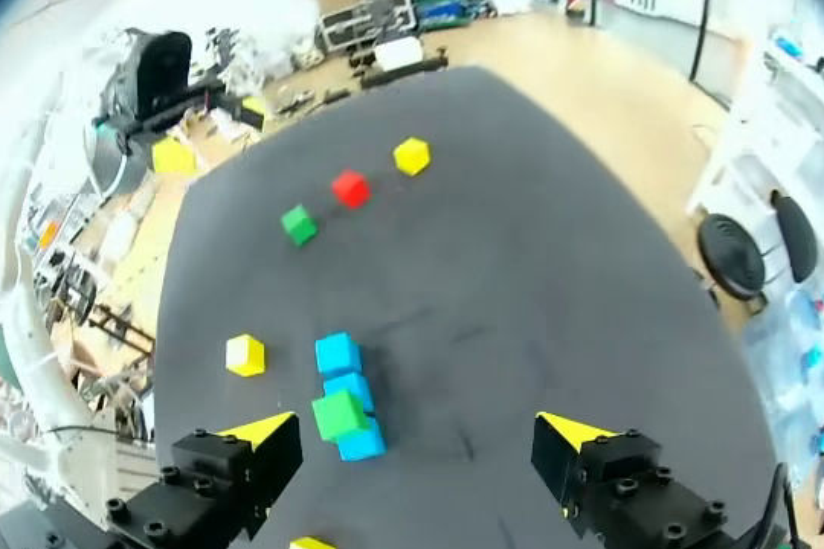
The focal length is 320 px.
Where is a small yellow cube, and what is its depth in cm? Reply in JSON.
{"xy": [243, 353], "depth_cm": 28.1}
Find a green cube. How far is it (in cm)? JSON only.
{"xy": [337, 414], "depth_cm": 21.1}
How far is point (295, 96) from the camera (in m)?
2.402
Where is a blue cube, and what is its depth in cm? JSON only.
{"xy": [337, 354], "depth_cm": 26.5}
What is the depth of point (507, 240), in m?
0.322
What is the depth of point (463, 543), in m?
0.204
